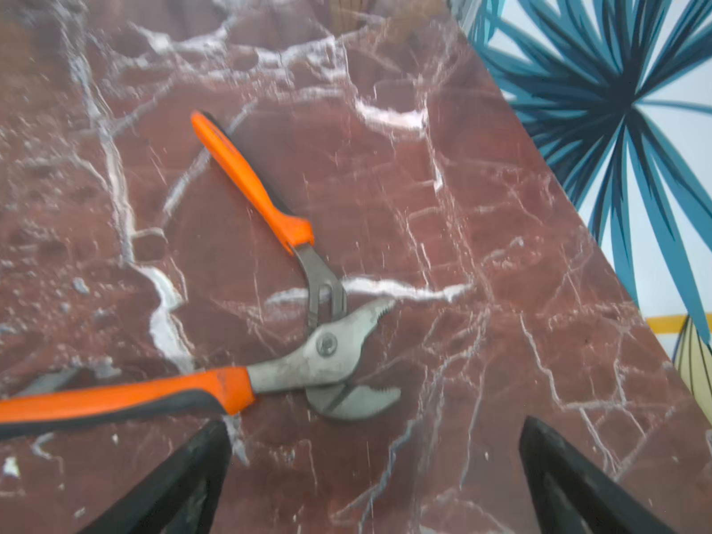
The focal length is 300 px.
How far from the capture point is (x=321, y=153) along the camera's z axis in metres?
0.23

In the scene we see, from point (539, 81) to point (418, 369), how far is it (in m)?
0.34

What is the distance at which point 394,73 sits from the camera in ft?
0.93

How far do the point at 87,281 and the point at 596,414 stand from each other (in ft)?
0.98

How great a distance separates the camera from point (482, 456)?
0.518ft

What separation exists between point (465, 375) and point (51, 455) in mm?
200

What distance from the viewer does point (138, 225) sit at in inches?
7.34

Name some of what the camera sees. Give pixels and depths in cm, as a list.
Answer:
- pliers (324, 347): 15.7 cm

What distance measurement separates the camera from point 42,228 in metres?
0.18

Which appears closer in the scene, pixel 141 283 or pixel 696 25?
pixel 141 283

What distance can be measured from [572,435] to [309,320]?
0.540 ft

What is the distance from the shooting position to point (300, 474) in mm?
146

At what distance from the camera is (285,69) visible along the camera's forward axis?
263mm

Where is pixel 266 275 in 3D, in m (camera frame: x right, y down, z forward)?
(-0.053, 0.004, 0.183)

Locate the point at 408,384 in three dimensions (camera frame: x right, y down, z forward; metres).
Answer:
(0.030, 0.061, 0.168)

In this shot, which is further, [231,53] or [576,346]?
[231,53]

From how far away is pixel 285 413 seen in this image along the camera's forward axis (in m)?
0.15

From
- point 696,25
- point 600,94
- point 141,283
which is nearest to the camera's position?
point 141,283
